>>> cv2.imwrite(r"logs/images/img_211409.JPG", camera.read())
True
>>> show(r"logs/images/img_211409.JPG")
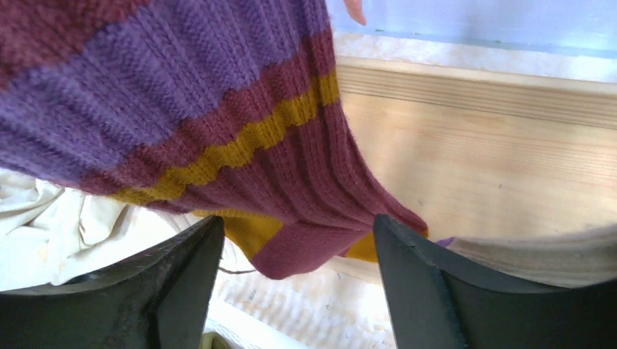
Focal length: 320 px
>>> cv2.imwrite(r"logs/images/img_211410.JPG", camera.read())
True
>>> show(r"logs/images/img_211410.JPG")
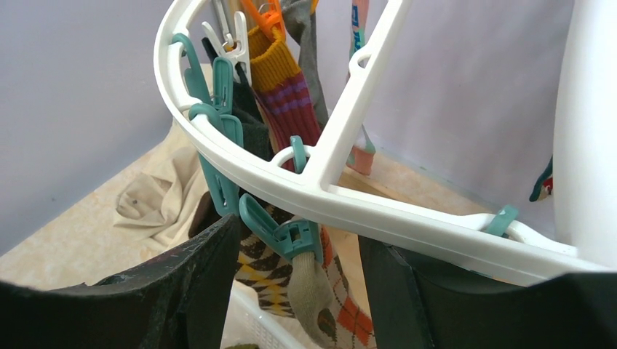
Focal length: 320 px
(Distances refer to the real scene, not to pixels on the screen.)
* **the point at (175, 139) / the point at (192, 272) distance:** 25 inches
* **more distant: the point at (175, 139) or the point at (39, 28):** the point at (175, 139)
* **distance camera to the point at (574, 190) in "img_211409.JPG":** 12 inches
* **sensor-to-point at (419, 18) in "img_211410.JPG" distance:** 18 inches
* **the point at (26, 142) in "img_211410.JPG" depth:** 22 inches
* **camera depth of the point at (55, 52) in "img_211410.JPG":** 21 inches
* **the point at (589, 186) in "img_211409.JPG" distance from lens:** 12 inches
